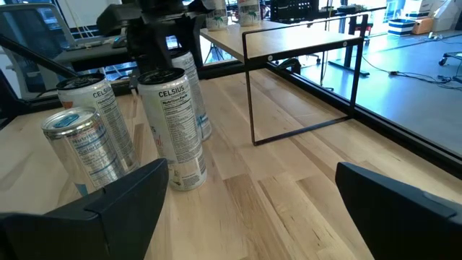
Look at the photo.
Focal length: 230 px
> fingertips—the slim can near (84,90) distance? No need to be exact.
Approximately 10 inches.
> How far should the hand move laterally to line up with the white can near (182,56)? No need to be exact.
About 3 inches left, I think.
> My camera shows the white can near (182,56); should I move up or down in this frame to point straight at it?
Up, toward the white can near (182,56).
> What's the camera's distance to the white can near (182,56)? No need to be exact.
I'd estimate 13 inches.
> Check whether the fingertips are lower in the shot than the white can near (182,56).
Yes.
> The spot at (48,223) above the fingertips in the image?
No.
